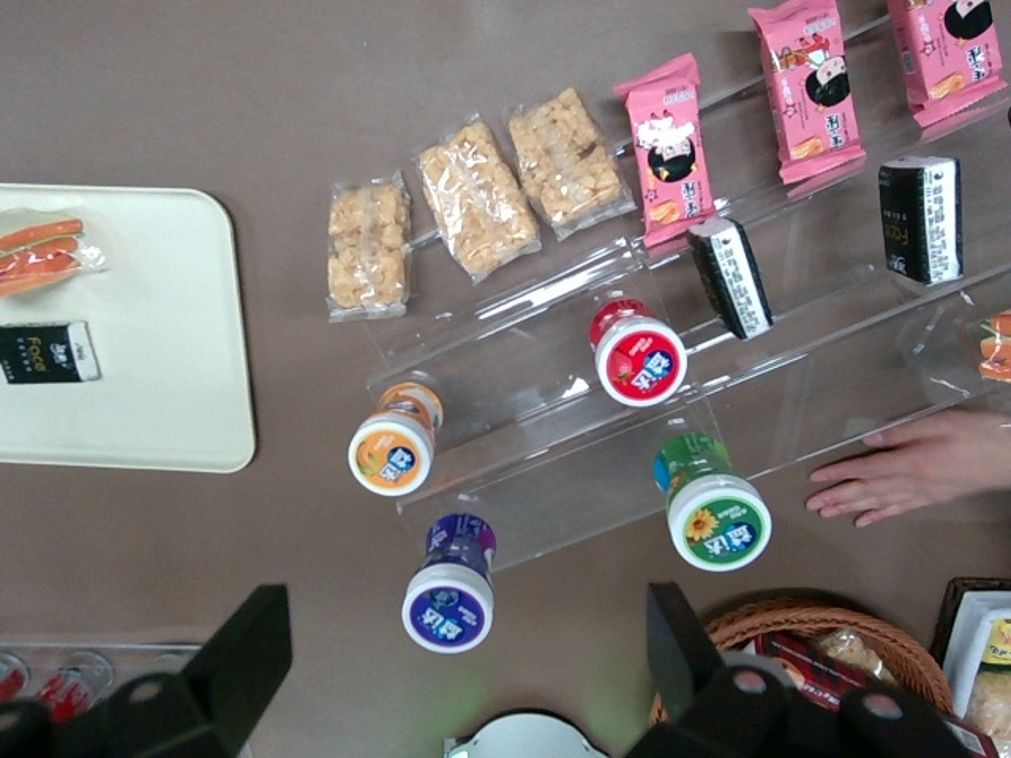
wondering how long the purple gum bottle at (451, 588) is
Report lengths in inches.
3.6 in
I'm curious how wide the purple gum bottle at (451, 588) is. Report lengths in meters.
0.049 m
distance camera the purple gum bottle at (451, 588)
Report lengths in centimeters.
35.7 cm
